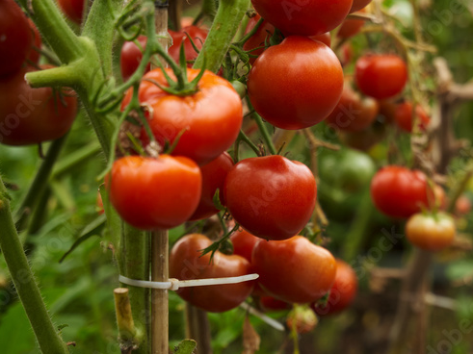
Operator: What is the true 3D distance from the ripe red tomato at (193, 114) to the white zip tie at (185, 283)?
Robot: 5.5 inches
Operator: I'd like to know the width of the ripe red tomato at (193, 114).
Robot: 2.6 inches
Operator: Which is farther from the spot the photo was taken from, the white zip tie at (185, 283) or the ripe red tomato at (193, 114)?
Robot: the white zip tie
